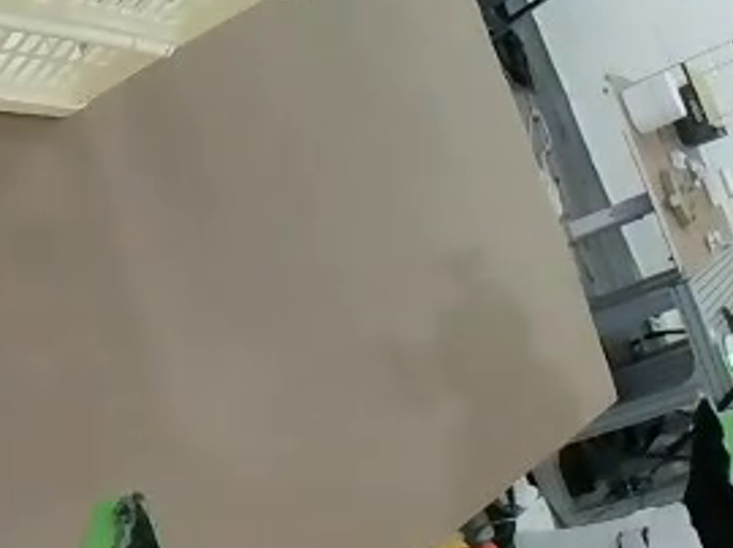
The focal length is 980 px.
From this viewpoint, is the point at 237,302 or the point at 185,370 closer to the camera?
the point at 185,370

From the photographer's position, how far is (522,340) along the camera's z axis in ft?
3.34

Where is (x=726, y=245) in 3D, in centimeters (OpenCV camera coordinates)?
(119.0, -8.1, 312.3)

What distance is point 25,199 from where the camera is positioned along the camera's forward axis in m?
0.50

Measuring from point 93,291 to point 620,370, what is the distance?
2731 millimetres

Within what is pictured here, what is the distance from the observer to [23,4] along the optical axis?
39.4 centimetres

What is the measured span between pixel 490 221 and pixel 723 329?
193.0 centimetres

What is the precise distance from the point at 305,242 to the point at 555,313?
48.4 centimetres

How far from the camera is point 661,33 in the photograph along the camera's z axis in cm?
439.0

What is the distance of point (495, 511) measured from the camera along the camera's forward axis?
1081mm

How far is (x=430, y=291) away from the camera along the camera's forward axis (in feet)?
2.88

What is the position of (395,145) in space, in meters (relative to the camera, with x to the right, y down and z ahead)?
(0.027, -0.119, 0.909)

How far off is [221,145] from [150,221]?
0.11 meters

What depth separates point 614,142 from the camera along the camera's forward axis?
4.53 meters

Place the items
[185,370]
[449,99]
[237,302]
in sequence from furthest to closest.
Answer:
1. [449,99]
2. [237,302]
3. [185,370]

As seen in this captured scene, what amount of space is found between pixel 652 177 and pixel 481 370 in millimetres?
1912

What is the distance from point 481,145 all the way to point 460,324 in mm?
278

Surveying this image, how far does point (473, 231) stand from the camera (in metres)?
1.00

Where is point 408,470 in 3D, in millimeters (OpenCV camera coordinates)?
(32, 151, 745)

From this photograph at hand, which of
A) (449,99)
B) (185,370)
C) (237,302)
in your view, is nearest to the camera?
(185,370)

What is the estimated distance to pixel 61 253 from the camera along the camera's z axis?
51.2cm
